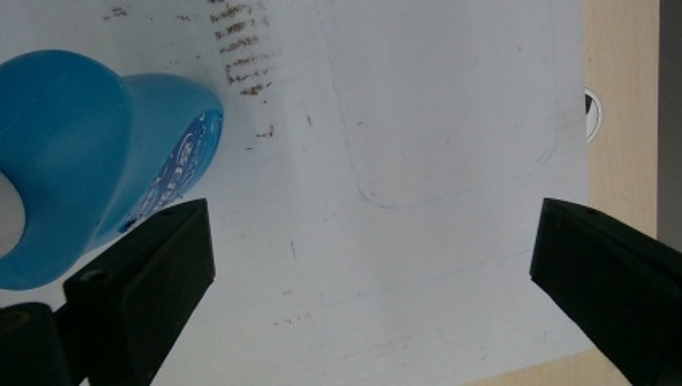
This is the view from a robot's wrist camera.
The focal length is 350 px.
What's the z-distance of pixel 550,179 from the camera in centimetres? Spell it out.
thirty centimetres

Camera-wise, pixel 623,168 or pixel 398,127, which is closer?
pixel 398,127

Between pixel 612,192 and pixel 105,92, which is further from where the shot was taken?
pixel 612,192

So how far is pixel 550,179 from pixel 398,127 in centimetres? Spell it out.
fourteen centimetres

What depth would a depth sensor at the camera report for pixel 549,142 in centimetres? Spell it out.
twenty-nine centimetres

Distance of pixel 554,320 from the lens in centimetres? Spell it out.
thirty-three centimetres

